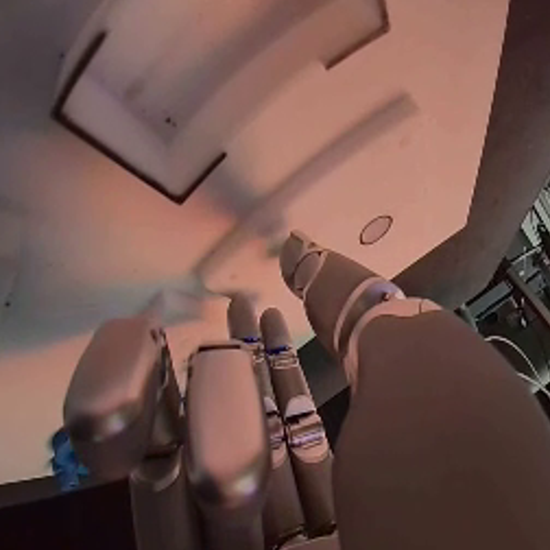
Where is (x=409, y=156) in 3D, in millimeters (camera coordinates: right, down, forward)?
(62, -50, 133)

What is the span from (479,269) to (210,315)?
0.42m

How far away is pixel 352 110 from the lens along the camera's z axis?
10.5cm

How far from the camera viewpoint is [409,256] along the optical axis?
227 millimetres

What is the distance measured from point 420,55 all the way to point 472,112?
2.16 inches

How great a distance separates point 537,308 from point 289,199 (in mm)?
630

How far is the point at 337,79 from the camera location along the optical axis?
9.3cm

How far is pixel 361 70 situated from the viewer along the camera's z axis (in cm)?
9.3

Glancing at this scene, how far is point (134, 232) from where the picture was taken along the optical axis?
10.6 cm

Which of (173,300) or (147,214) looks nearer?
(147,214)

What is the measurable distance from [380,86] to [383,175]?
4.2 centimetres

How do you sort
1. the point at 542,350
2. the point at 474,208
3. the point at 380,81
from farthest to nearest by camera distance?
the point at 542,350, the point at 474,208, the point at 380,81

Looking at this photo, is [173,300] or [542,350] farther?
[542,350]

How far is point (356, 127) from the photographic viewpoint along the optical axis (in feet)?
0.36

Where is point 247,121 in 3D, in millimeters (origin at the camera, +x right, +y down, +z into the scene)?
(-8, -32, 77)

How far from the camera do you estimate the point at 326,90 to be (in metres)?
0.10

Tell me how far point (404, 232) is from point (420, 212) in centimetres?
1.6

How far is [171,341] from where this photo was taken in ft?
0.52

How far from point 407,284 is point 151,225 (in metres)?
0.26

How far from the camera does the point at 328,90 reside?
0.10m

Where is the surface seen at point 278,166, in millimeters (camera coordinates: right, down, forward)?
(0, -33, 113)

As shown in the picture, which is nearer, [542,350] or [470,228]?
[470,228]

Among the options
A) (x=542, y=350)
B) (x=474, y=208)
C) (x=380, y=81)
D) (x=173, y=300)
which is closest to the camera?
(x=380, y=81)
